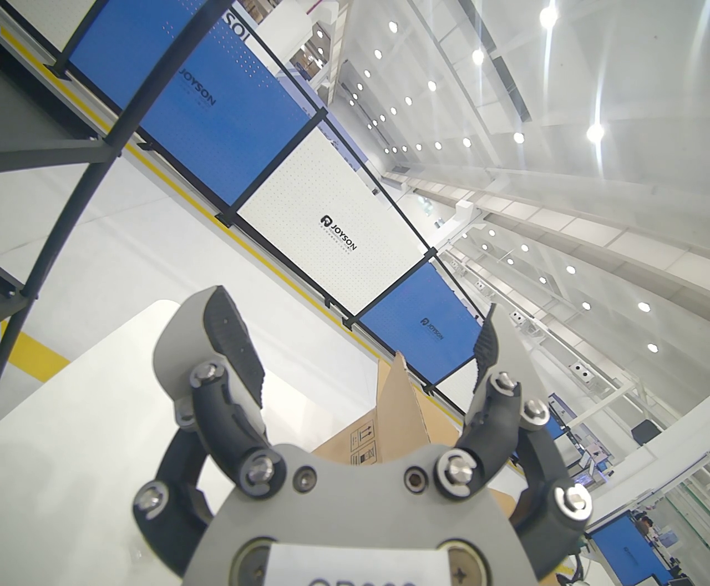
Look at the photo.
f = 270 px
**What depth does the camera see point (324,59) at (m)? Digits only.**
9.60

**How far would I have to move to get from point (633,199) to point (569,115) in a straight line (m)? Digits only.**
2.77

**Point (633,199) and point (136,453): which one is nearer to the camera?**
point (136,453)

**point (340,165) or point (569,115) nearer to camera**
point (340,165)

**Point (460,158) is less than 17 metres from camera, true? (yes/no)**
yes

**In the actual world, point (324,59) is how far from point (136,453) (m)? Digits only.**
13.02

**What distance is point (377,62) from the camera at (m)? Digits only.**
9.72

